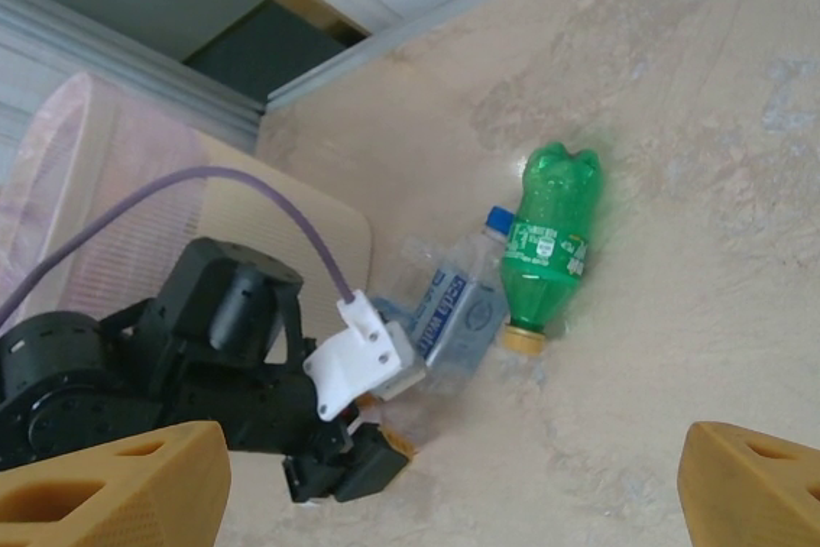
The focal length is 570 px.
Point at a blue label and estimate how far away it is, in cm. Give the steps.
Position in the image: (456, 311)
Edge pixels: (430, 372), (476, 282)
Size in pixels = √((476 - 430)² + (372 - 282)²) = 101 px
True size ≈ 8.1 cm
Depth = focal length · true size / size in pixels = 570 · 8.1 / 101 = 45.7 cm
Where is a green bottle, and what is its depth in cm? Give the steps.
Position in the image: (553, 239)
Edge pixels: (526, 337), (569, 153)
Size in pixels = √((569 - 526)² + (337 - 153)²) = 189 px
True size ≈ 14.1 cm
Depth = focal length · true size / size in pixels = 570 · 14.1 / 189 = 42.5 cm
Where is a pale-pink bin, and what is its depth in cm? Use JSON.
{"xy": [77, 188], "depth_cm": 38.7}
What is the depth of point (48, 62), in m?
0.750
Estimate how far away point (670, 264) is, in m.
0.404
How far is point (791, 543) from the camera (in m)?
0.065
